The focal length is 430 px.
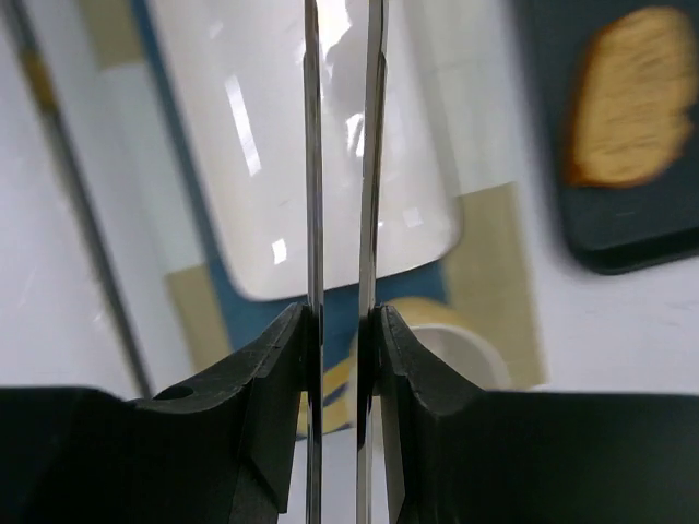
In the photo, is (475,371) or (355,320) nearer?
(475,371)

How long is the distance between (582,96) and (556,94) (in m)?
0.019

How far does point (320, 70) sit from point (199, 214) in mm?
126

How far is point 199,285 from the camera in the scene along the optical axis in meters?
0.301

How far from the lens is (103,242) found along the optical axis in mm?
301

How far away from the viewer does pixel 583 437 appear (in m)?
0.032

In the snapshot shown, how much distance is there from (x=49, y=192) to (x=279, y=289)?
0.174m

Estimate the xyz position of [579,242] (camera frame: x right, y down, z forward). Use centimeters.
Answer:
(15.9, -1.2, 30.8)

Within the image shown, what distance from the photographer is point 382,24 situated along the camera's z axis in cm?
26.9

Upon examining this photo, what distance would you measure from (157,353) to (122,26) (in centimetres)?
22.5

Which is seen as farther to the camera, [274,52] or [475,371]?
[274,52]

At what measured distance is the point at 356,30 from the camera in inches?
10.74

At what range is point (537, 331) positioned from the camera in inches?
12.36

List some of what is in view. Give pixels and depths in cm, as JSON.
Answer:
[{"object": "tray", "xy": [612, 218], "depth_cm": 30.8}]

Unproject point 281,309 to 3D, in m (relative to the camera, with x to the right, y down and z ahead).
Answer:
(-0.056, 0.036, 0.305)

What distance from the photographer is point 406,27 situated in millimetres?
264

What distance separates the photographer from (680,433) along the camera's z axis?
3.2 centimetres

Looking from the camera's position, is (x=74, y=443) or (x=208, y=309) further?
(x=208, y=309)
